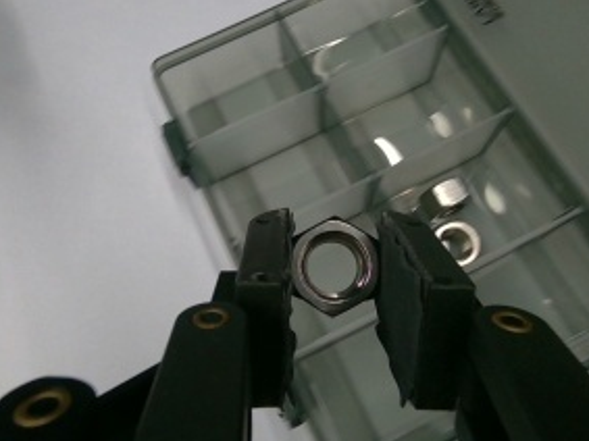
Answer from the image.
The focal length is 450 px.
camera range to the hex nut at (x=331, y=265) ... 8.4 in
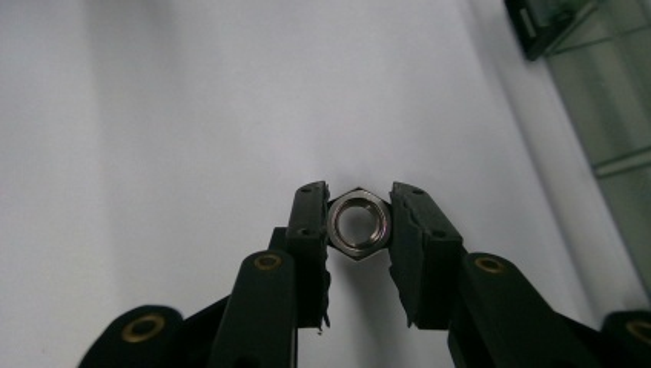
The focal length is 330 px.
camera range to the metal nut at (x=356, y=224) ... 4.1 in
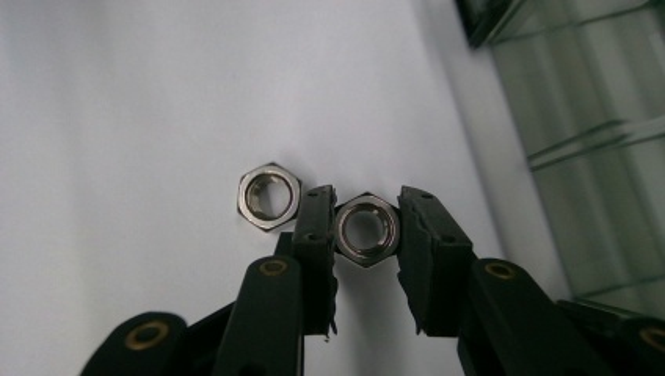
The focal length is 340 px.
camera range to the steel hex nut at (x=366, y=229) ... 4.7 in
